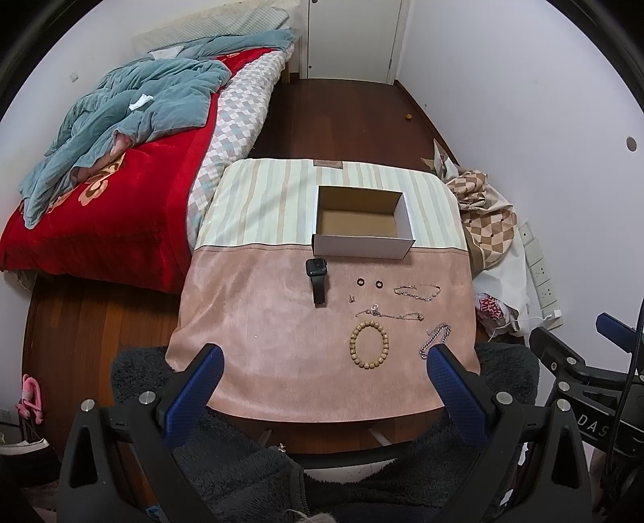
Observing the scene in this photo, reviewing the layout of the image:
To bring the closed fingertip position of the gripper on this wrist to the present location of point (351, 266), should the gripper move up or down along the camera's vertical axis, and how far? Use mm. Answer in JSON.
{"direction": "up", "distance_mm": 46}

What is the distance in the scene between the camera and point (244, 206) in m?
0.52

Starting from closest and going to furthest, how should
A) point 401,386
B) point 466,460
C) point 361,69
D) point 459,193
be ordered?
point 466,460, point 401,386, point 459,193, point 361,69

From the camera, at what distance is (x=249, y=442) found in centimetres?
28.5

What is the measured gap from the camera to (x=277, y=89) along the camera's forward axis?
173.2 centimetres

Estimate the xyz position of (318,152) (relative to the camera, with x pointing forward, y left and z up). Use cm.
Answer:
(129.5, 3.4, 68.8)

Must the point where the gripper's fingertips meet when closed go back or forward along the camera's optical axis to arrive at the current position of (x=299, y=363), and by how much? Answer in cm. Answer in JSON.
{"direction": "forward", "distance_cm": 25.4}

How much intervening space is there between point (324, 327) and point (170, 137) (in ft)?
2.38

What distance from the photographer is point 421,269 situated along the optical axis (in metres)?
0.47

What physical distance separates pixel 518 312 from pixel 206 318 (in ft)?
3.10

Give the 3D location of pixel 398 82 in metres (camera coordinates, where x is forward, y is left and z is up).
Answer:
(1.841, -0.740, 1.905)

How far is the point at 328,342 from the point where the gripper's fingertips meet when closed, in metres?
0.28

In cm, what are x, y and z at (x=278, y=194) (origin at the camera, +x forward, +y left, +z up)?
(53.3, 10.3, 17.8)

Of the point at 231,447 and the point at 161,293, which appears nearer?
the point at 231,447

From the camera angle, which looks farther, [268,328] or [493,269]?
[493,269]

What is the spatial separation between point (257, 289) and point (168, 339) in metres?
0.64

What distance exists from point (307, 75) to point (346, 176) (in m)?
2.13

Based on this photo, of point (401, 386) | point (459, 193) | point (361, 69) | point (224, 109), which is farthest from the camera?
point (361, 69)

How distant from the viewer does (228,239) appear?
0.48m

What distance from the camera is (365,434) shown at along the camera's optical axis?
2.263ft

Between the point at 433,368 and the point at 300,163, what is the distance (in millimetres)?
600

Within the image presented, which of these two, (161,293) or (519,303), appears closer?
(519,303)

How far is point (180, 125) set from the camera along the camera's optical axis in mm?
574

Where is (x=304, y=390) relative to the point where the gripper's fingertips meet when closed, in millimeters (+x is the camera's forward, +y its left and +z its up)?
(235, 31, -153)

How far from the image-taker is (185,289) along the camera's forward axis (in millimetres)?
428

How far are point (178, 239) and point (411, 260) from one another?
1.698 feet

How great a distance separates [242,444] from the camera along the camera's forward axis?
0.921ft
